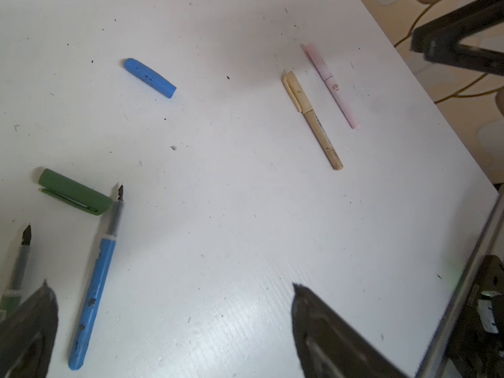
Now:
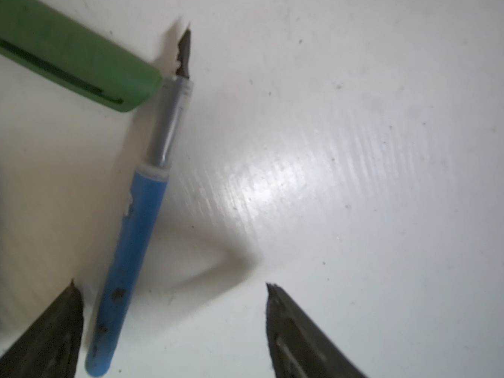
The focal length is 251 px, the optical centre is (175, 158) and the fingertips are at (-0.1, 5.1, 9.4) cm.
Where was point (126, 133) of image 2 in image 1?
[98, 225]
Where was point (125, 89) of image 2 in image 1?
[99, 205]
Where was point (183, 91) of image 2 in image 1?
[121, 205]
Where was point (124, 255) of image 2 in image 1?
[96, 277]
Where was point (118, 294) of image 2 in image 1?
[92, 302]
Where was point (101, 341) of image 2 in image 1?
[80, 336]
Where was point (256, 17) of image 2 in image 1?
[146, 180]
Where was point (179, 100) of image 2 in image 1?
[119, 208]
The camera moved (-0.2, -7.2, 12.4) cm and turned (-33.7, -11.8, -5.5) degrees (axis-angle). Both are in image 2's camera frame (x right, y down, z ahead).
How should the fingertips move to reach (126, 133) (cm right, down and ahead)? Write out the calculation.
Same point in image 1: (98, 225)
Lens distortion: small, but non-square pixels can throw off triangulation
Depth by eye ≈ 8.6 cm
Right of the camera = (x - centre x) * depth / focal length = (126 - 175) * 8.6 / 251 = -1.7 cm
Down from the camera = (y - centre y) * depth / focal length = (133 - 158) * 8.6 / 251 = -0.9 cm
Offset = (right, down, depth) - fingertips = (-1.7, -0.9, 8.6) - (-0.1, 5.1, 9.4) = (-1.6, -6.0, -0.8) cm
Is that point where the fingertips would close? no
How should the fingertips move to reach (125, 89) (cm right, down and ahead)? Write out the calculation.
Same point in image 1: (99, 205)
Lens distortion: small, but non-square pixels can throw off triangulation
Depth by eye ≈ 7.4 cm
Right of the camera = (x - centre x) * depth / focal length = (125 - 175) * 7.4 / 251 = -1.5 cm
Down from the camera = (y - centre y) * depth / focal length = (89 - 158) * 7.4 / 251 = -2.0 cm
Offset = (right, down, depth) - fingertips = (-1.5, -2.0, 7.4) - (-0.1, 5.1, 9.4) = (-1.4, -7.1, -2.0) cm
Is that point where the fingertips would close? no
